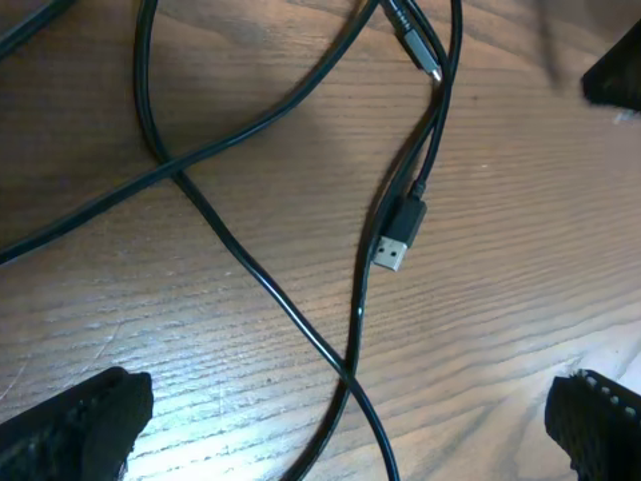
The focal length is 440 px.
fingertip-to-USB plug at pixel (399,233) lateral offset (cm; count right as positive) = 2.2
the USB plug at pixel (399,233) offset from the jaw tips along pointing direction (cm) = 10.2
